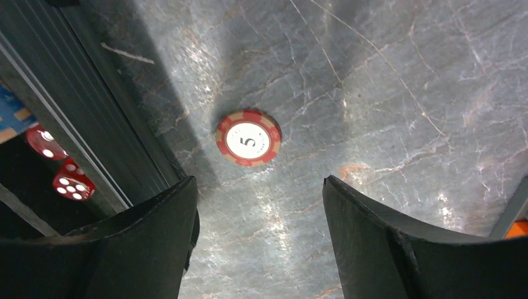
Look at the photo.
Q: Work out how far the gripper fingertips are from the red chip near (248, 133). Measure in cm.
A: About 3.0 cm.
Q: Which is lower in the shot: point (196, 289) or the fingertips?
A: Point (196, 289).
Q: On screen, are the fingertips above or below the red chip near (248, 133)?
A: Below.
